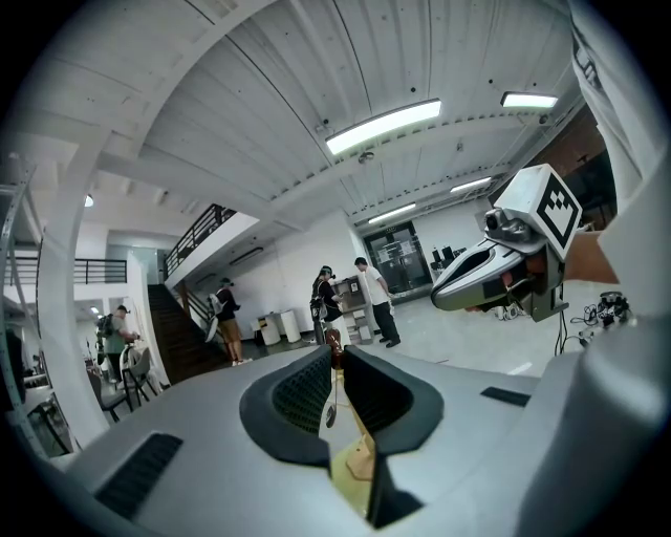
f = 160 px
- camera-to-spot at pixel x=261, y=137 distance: 4.3 ft.
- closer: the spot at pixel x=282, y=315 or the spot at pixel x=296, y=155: The spot at pixel x=296, y=155.
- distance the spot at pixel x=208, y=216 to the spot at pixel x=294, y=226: 8.0 ft.
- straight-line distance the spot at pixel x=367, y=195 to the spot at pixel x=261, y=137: 8.2 ft.
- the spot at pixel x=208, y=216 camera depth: 10.8 ft.
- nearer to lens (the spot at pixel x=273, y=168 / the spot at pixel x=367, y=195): The spot at pixel x=273, y=168.
